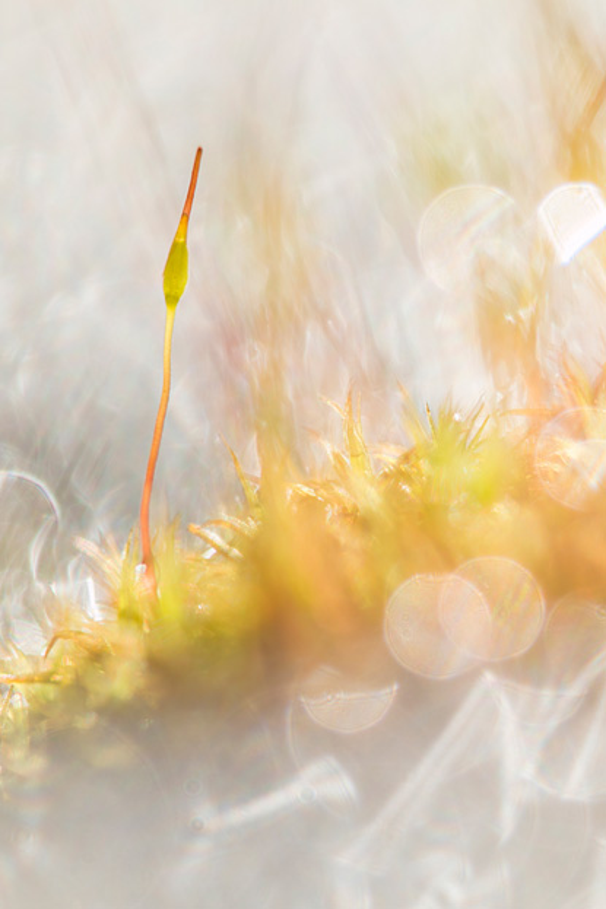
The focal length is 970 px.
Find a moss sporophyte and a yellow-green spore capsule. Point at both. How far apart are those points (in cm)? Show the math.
Moss sporophyte: pixel (170, 296), depth ≈ 2.7 cm
Yellow-green spore capsule: pixel (180, 247), depth ≈ 2.7 cm
Gap in the image plane ≈ 0.1 cm
Depth gap = 2.7 − 2.7 = 0.0 cm
Total distance = √(gap in the image plane² + depth gap²) = √(0.1² + 0.0²) = 0.1 cm
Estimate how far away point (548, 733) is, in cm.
2.3
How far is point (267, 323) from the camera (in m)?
0.029
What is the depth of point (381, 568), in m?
0.026
